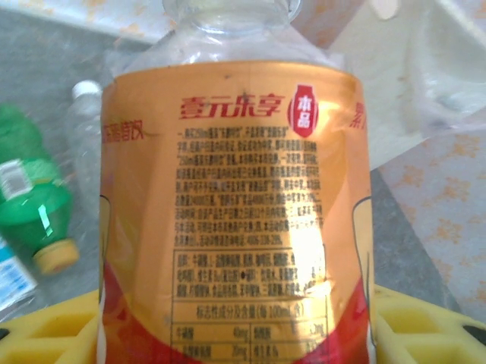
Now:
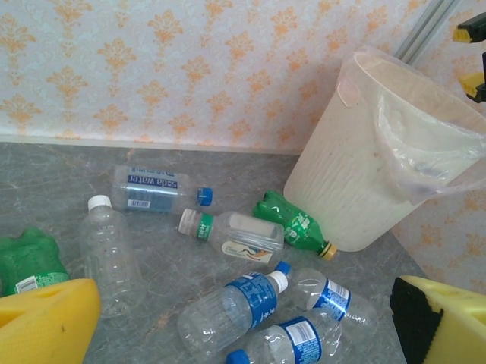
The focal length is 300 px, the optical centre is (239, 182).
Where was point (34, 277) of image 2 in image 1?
[17, 161]
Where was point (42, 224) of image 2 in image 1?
[15, 107]
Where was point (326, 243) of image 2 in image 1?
hidden
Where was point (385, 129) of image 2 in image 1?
[422, 49]
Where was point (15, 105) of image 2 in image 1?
out of view
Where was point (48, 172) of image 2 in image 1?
[15, 44]
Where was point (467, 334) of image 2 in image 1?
on the gripper
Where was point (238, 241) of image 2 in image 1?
hidden
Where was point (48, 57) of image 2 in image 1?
out of view
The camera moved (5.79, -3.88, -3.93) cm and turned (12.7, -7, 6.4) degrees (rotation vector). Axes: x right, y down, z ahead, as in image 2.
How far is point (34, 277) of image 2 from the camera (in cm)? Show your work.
Same point in image 1: (17, 161)
Lens distortion: small
Corrected for the turn = (17, 161) rotated by (-12.7, 7, -6.4) degrees = (69, 248)
Shift in x = 69 − 34 = 35 px
Pixels from centre = 69 − 239 = -170 px
Depth = (focal length × move right − pixels from centre × move ahead) / shift = (300 × 5.79 − (-170) × (-3.93)) / 35 = (1737 − 668.1) / 35 = 1068.9 / 35 = 30.5 cm
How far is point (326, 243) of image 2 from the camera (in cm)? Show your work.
Same point in image 1: hidden, so can't triangulate
Depth by eye ≈ 53.1 cm
